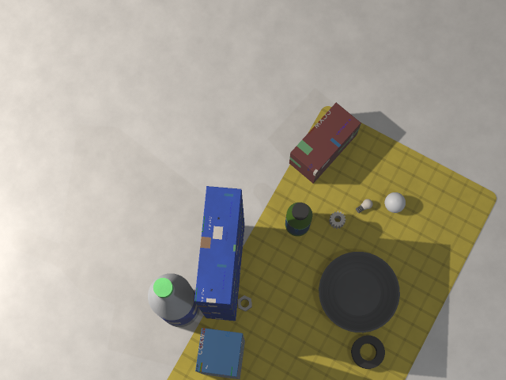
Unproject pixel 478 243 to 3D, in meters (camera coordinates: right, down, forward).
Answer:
(0.435, 0.103, 1.658)

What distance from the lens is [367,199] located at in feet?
5.448

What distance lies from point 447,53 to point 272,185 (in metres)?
0.452

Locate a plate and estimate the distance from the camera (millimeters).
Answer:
(359, 292), 1632 millimeters

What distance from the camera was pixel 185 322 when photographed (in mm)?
1565

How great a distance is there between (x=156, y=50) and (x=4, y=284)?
0.553 meters

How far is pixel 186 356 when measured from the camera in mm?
1610

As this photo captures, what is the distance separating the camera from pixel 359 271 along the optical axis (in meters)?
1.641

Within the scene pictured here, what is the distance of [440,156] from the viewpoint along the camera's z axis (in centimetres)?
169.9

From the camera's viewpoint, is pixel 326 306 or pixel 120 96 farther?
pixel 120 96

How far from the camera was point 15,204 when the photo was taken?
5.519 ft

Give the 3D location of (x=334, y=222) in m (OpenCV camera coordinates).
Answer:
(0.155, 0.061, 1.645)

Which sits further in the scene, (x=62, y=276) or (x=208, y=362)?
(x=62, y=276)

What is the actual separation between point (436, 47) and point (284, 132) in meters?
0.361

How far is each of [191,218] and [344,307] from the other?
339mm

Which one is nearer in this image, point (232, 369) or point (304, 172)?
point (232, 369)

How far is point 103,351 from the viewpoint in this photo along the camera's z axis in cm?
161.5

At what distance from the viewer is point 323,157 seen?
1.617m
